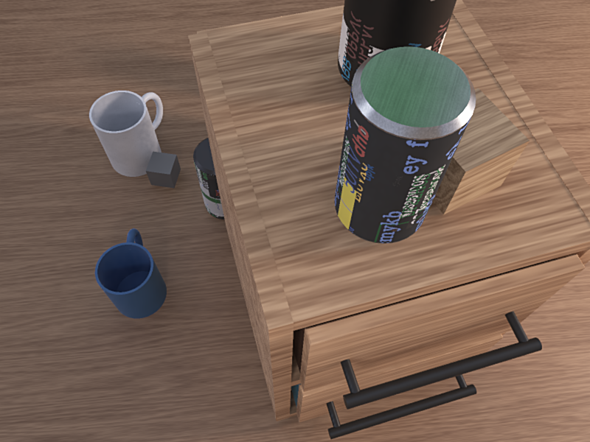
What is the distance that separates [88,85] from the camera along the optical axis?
905 mm

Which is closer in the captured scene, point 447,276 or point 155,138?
point 447,276

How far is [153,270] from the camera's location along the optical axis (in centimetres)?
64.5

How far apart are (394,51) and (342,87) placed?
15.4cm

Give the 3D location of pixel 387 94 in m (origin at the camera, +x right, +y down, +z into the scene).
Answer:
(0.048, -0.066, 0.271)

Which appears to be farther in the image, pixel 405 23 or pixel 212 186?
pixel 212 186

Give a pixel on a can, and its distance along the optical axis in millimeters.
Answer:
[400, 140], 265 millimeters

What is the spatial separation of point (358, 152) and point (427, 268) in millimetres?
109

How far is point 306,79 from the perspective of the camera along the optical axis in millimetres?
444

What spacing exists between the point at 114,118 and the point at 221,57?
400mm

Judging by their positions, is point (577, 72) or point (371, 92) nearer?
point (371, 92)

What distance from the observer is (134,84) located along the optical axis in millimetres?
908

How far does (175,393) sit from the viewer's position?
64.9 centimetres

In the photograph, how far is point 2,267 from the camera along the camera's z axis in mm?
730

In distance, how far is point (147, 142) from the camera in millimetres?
770

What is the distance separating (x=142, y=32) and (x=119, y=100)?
10.61 inches

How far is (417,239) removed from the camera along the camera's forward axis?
36.7cm

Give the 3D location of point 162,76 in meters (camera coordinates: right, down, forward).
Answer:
(-0.233, -0.255, 0.919)

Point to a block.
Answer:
(163, 169)

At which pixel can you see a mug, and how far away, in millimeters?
(133,141), 744 millimeters
